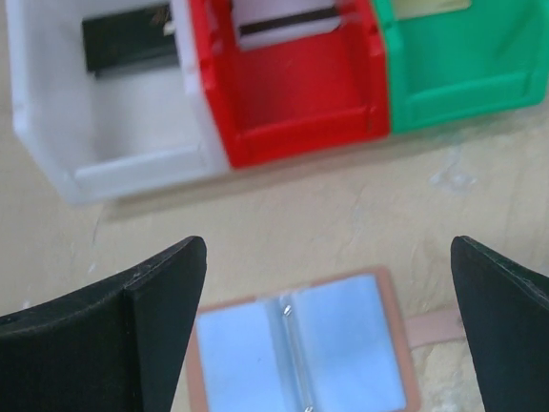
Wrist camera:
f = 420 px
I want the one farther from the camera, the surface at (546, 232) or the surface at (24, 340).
the surface at (546, 232)
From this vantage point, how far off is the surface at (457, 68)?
32.8 cm
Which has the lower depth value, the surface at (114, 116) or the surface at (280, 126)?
the surface at (280, 126)
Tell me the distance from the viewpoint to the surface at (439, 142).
32.1 cm
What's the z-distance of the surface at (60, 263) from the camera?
34.5 cm
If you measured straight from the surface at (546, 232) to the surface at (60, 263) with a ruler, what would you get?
37.9 cm
